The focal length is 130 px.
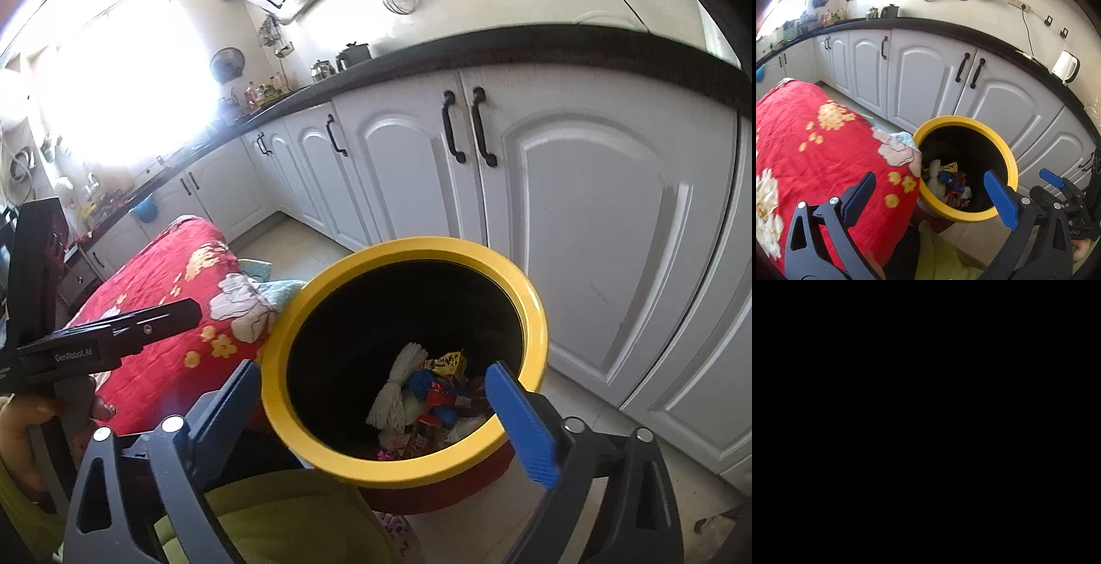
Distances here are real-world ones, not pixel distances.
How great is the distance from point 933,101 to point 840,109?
45.7cm

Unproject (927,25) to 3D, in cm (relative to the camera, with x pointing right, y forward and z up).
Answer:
(-0.4, 36.7, 41.6)

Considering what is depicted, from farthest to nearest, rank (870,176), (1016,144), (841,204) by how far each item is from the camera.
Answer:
(1016,144), (870,176), (841,204)

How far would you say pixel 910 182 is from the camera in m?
0.18

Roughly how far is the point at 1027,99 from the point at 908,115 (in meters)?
0.61

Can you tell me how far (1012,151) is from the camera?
0.54 metres

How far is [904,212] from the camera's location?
15.4 cm

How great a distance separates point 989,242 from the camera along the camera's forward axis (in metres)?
0.51

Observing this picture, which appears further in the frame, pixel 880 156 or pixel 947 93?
pixel 947 93

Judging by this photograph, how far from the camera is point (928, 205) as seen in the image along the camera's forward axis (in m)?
0.20

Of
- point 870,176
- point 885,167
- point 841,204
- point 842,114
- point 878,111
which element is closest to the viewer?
point 841,204

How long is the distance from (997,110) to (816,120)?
1.874ft

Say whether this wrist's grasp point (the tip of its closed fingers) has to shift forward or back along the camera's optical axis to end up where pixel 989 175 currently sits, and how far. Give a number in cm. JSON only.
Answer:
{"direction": "back", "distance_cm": 3.1}

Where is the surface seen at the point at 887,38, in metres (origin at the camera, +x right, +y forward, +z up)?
(-0.197, 0.485, 0.474)

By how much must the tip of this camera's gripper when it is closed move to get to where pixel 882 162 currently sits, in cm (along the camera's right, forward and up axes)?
(-6.2, 4.1, 0.1)

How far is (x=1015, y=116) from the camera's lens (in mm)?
443

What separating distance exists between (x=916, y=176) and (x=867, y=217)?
92mm

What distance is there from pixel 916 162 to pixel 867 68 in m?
0.74

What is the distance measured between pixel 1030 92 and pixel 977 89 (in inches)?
8.23

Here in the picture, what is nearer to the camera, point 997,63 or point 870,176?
point 870,176

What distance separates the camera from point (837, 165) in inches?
5.95

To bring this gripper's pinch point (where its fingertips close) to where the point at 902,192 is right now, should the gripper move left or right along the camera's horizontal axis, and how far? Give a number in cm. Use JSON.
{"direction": "left", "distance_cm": 3.4}

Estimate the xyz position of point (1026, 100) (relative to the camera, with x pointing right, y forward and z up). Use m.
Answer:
(0.360, 0.377, 0.138)

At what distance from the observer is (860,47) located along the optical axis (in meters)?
0.59

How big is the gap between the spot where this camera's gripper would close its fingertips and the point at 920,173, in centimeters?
7.4

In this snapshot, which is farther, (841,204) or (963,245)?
(963,245)

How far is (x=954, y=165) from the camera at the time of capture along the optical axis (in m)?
0.45
